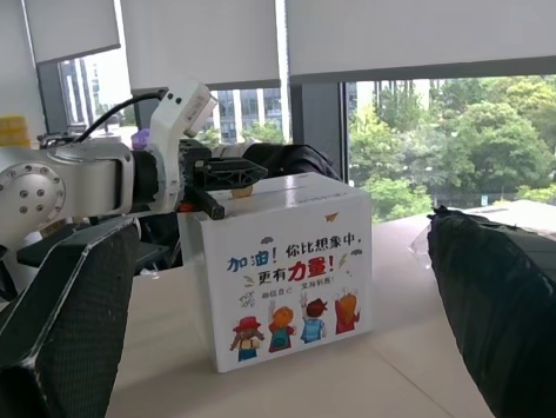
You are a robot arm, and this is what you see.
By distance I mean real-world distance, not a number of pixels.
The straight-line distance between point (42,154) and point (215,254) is 5.8 inches.
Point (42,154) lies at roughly 12.3 inches from the camera.
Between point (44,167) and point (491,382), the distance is 11.8 inches.
